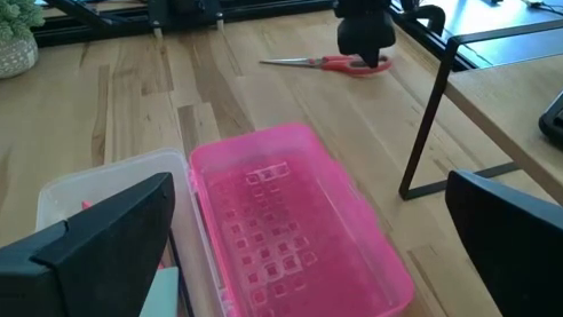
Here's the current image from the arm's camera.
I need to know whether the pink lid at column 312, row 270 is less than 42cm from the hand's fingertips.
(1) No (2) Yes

2

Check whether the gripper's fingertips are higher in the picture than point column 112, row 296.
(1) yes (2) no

1

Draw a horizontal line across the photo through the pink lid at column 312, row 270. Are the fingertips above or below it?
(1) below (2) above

2

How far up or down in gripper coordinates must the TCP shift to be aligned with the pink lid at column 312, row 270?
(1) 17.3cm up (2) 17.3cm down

2

